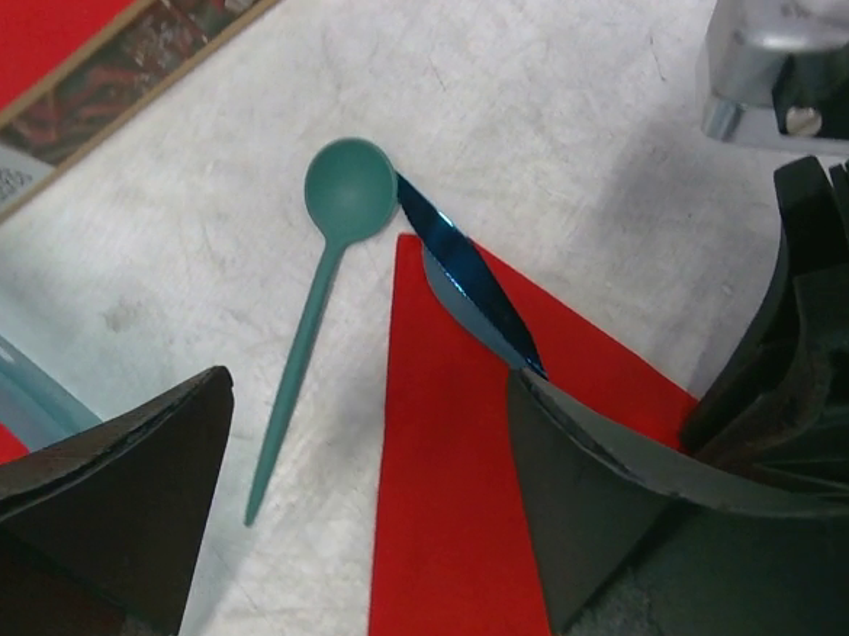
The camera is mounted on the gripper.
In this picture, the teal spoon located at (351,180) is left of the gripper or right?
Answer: left
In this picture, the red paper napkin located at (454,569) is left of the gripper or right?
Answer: right
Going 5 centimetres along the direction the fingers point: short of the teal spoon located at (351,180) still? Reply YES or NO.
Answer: YES
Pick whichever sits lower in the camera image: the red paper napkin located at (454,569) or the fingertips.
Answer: the red paper napkin located at (454,569)
